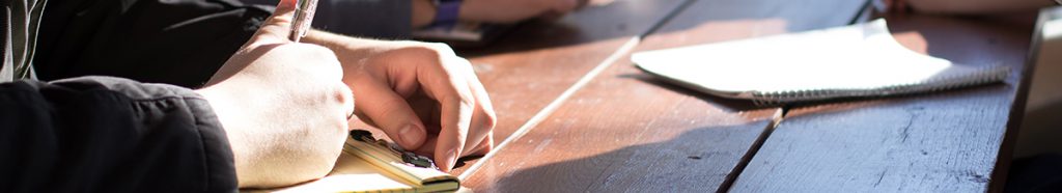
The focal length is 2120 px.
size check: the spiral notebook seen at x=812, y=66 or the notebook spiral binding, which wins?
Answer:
spiral notebook
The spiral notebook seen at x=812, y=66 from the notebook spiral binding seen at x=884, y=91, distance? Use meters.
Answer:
0.09
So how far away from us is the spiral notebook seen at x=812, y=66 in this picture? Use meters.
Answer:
1.63
